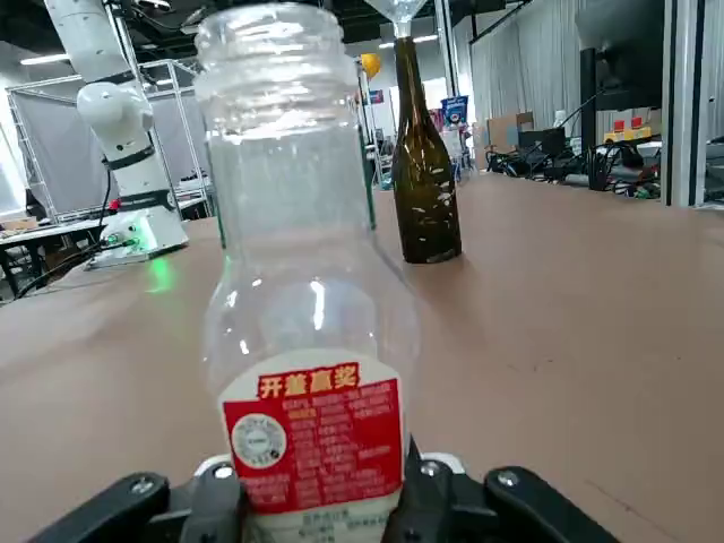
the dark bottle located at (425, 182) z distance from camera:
0.580 m
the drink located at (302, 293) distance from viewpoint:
0.103 m
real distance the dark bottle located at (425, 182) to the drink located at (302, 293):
0.503 m
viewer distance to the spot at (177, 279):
0.779 m
